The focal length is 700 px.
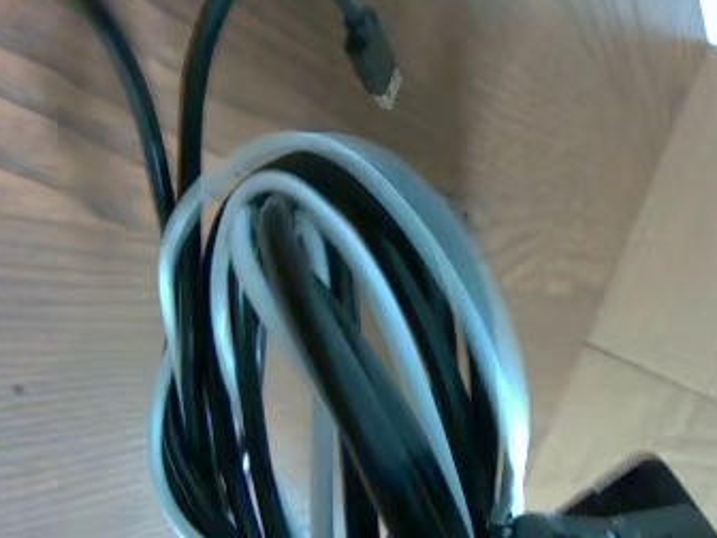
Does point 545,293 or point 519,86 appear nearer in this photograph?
point 519,86

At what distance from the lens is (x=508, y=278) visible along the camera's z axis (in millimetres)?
561

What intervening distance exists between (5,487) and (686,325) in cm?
77.7

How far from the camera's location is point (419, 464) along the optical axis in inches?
3.13

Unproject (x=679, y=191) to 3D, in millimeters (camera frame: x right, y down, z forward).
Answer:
(408, -101, 836)

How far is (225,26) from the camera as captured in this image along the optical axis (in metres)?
0.25

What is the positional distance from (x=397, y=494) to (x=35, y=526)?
229 mm

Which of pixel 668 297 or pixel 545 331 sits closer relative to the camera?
pixel 545 331

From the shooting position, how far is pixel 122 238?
0.810 ft

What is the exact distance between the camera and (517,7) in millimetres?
407

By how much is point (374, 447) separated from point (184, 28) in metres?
0.19

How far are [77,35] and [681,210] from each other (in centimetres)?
78.9

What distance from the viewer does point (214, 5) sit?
238 millimetres

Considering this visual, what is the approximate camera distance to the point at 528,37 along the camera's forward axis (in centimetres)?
43.1

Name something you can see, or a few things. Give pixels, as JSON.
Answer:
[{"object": "black cable", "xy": [361, 351]}]

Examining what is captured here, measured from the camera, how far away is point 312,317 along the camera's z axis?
8.6 cm

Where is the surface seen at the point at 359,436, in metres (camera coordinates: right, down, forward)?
(0.000, 0.019, 0.080)

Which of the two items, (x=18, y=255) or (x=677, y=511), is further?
(x=18, y=255)
